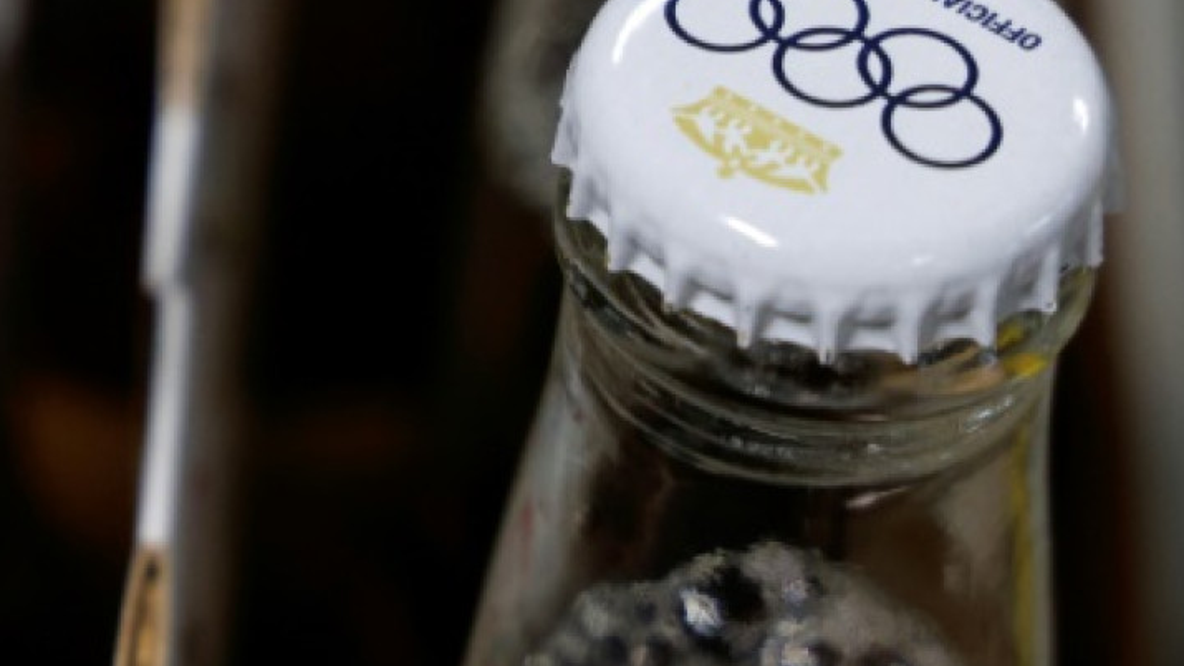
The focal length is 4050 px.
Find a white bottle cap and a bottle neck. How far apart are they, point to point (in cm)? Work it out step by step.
White bottle cap: at (840, 138), depth: about 23.2 cm
Bottle neck: at (802, 390), depth: about 23.6 cm
Gap across the image: about 1.5 cm
Depth gap = 23.6 - 23.2 = 0.4 cm
Distance = sqrt(gap across the image^2 + depth gap^2) = sqrt(1.5^2 + 0.4^2) = 1.6 cm
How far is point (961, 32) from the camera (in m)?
0.239
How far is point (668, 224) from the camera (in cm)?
22.9
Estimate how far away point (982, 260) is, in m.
0.227
